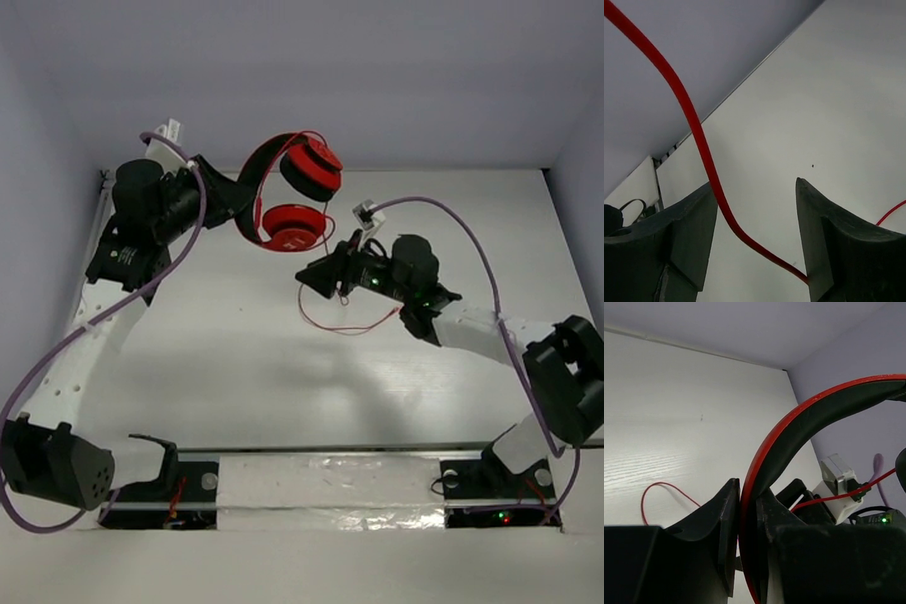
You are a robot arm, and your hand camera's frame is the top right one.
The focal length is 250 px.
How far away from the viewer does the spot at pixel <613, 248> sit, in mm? ~49 millimeters
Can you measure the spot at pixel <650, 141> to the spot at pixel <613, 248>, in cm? ~70.9 centimeters
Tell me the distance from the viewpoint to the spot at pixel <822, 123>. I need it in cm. ~40.5 centimeters
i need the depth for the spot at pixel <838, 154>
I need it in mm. ~356 millimeters
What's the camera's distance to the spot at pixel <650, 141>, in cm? ~70.5 centimeters
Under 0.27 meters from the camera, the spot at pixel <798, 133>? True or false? False
